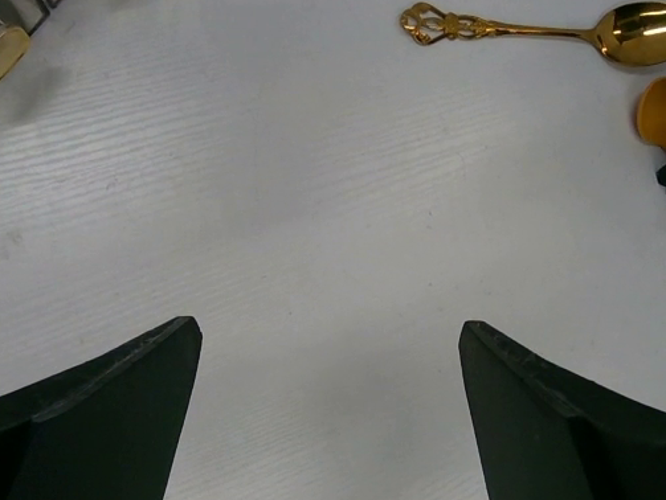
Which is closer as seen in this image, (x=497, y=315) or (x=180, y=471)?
(x=180, y=471)

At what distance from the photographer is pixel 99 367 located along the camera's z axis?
0.103m

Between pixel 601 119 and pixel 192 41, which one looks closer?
pixel 192 41

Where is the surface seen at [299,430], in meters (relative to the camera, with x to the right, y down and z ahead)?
(-0.019, 0.106, 0.301)

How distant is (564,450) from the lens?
0.253 ft

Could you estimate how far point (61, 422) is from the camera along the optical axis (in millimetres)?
80

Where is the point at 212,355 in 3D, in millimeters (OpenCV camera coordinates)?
(-68, 59, 291)

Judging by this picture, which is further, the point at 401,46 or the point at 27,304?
the point at 401,46

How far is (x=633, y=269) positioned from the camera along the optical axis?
13.90 inches

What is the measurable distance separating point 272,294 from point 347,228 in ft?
0.193

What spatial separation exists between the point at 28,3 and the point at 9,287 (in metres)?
0.140

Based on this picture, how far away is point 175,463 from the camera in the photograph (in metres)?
0.285

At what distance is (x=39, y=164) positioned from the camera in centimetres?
27.3

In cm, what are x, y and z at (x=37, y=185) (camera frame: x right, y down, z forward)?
(-15.3, -3.3, 27.3)

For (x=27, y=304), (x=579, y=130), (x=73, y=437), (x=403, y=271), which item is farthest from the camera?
(x=579, y=130)

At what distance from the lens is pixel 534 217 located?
1.102 feet

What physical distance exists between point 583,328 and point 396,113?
0.192 m

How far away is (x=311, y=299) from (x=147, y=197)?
4.21 inches

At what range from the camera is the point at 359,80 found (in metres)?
0.311

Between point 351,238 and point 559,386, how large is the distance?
0.730ft

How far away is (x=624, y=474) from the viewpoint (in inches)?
2.38

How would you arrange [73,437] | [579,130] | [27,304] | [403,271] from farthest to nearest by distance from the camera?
1. [579,130]
2. [403,271]
3. [27,304]
4. [73,437]

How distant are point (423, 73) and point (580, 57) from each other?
11.5 centimetres
